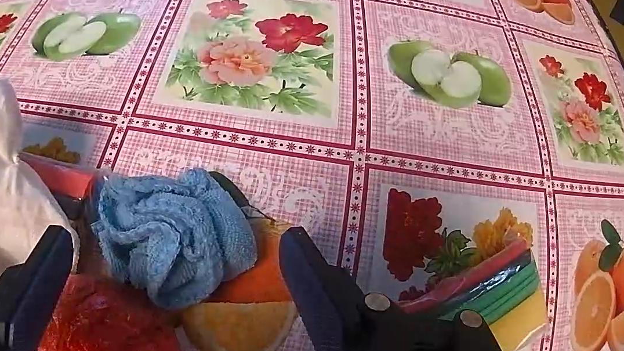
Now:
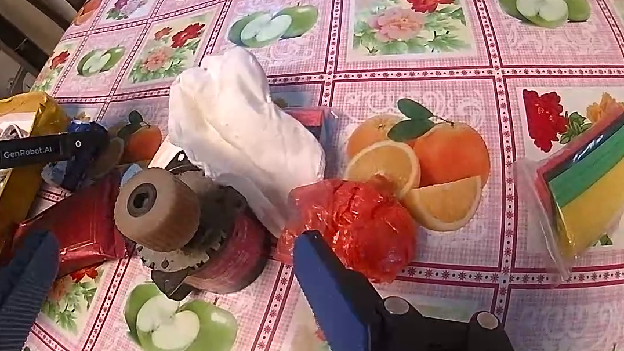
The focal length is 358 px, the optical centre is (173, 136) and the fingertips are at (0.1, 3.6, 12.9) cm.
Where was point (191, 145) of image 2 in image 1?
out of view
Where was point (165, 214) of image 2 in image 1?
out of view
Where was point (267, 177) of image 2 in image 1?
[5, 260]
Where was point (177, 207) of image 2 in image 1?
out of view
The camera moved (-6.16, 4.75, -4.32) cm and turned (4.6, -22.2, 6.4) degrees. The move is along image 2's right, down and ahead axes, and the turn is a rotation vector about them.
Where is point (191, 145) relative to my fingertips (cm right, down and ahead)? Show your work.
Match in image 1: out of view, so can't triangulate
Depth by eye: about 20.2 cm
Right of the camera = (x - centre x) * depth / focal length = (191 - 173) * 20.2 / 358 = 1.0 cm
Down from the camera = (y - centre y) * depth / focal length = (145 - 136) * 20.2 / 358 = 0.5 cm
From the fingertips = (right, down, depth) - fingertips = (1.0, 0.5, 20.2) - (0.1, 3.6, 12.9) = (0.9, -3.1, 7.3) cm
Between the fingers? no
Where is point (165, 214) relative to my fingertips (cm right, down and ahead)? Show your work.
Match in image 1: out of view, so can't triangulate
Depth by eye: about 13.7 cm
Right of the camera = (x - centre x) * depth / focal length = (165 - 173) * 13.7 / 358 = -0.3 cm
Down from the camera = (y - centre y) * depth / focal length = (214 - 136) * 13.7 / 358 = 3.0 cm
From the fingertips = (right, down, depth) - fingertips = (-0.3, 3.0, 13.7) - (0.1, 3.6, 12.9) = (-0.4, -0.6, 0.8) cm
Between the fingers? maybe
